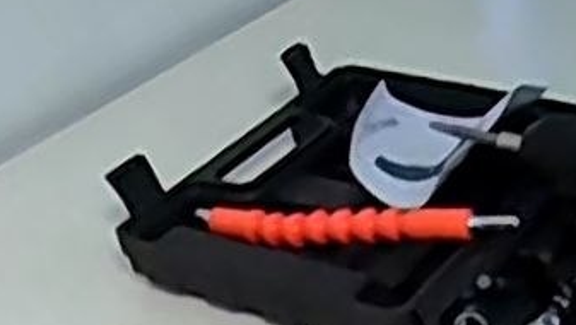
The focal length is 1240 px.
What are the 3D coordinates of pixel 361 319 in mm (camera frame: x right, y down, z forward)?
(32, 68, 537)

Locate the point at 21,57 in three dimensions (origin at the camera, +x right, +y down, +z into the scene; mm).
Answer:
(-316, -125, 1503)

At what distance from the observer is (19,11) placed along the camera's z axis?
1476 mm

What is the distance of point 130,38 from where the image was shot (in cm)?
145.0

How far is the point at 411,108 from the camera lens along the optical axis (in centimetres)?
71.4

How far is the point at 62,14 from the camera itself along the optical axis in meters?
1.464

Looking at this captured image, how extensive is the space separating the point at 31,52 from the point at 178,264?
3.119 feet

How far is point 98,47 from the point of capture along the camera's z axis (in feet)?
4.827

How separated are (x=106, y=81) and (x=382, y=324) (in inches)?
39.41

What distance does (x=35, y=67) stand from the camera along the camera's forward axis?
4.933 ft

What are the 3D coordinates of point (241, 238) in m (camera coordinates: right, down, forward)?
(-0.023, 0.038, 0.615)

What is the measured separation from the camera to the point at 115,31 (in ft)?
4.768

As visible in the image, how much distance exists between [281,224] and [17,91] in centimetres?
97.1

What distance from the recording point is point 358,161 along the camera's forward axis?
65.3cm

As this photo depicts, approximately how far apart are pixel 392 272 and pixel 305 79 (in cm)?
18.5

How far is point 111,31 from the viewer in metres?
1.455
